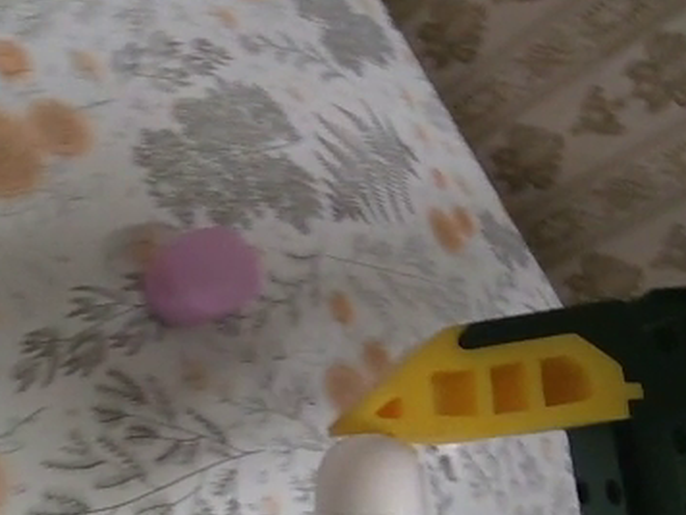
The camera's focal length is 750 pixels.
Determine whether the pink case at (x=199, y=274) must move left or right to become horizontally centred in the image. Right
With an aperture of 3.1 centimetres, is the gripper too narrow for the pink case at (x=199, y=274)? Yep
